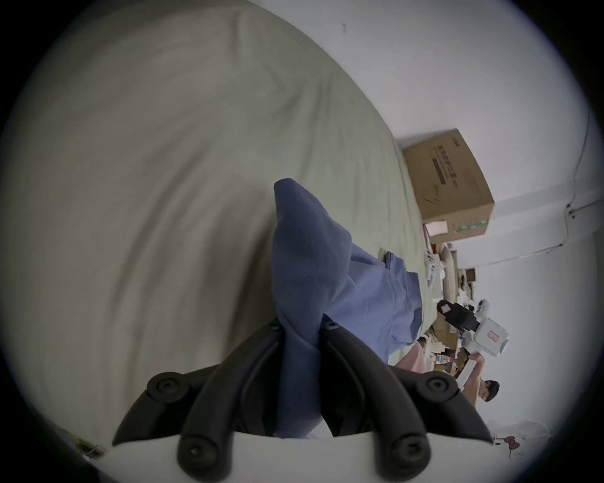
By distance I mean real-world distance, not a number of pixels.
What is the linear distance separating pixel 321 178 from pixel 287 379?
0.21 metres

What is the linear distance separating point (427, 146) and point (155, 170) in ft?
4.76

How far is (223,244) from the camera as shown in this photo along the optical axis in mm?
117

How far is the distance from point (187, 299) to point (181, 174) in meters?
0.08

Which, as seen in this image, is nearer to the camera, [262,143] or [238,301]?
[238,301]

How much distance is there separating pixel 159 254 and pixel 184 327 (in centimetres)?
4.7

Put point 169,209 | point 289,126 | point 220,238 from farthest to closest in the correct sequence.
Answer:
point 289,126, point 220,238, point 169,209

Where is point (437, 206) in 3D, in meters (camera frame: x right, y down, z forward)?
(0.798, -0.209, 0.844)

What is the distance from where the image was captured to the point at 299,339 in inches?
3.30

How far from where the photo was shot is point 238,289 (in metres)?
0.12

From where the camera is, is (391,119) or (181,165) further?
(391,119)

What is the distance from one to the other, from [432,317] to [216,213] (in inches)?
47.63

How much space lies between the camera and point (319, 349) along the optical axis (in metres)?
0.08

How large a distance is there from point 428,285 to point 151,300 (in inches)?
40.85

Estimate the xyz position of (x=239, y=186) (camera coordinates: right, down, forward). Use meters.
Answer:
(-0.050, -0.045, 0.133)

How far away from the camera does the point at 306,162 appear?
201 millimetres

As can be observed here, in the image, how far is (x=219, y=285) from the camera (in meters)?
0.11

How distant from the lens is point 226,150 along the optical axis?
0.422 feet

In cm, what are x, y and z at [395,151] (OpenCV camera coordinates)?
(50.1, -48.4, 79.3)

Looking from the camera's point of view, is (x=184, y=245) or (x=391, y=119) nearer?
(x=184, y=245)

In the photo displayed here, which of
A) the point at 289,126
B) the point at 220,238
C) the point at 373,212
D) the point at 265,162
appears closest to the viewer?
the point at 220,238

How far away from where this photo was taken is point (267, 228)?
14.6 centimetres

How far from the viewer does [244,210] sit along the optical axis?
0.13 meters
